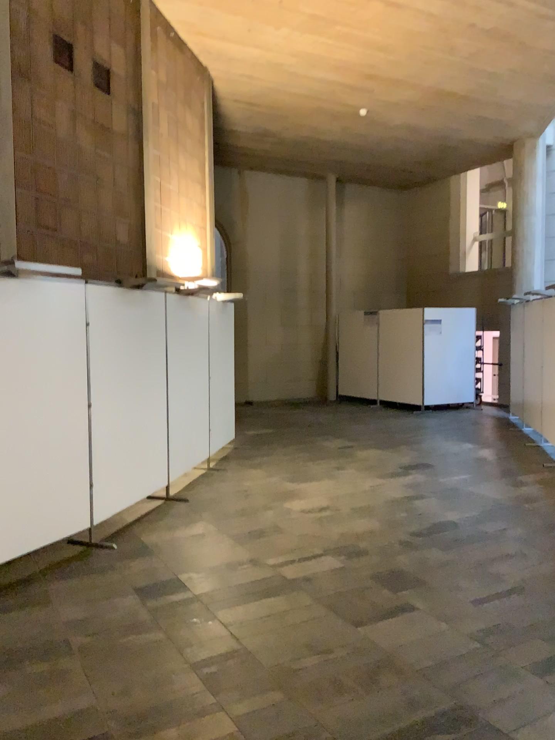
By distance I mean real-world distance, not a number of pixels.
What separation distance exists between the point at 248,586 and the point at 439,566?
1.25 meters

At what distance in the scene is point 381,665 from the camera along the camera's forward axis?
9.40 feet

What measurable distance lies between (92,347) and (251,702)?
9.22 feet

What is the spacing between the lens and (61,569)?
393 cm

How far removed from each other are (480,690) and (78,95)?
15.9 ft

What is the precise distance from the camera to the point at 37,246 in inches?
173

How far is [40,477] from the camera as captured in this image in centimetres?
412

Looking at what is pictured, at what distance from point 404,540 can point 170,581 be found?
170 cm

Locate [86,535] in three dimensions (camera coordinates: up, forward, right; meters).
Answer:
(-1.26, 4.49, -1.39)

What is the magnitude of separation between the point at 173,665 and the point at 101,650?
0.40 meters

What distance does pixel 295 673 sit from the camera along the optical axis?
9.17ft

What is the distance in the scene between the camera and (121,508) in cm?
493

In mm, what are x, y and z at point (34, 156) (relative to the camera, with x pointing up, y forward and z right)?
(1458, 4352, -1712)

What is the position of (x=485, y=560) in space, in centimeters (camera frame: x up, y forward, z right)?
(-131, 405, 138)

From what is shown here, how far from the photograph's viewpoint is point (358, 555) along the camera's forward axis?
4.16 meters

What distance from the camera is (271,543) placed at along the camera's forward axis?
438 centimetres

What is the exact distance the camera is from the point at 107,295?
187 inches
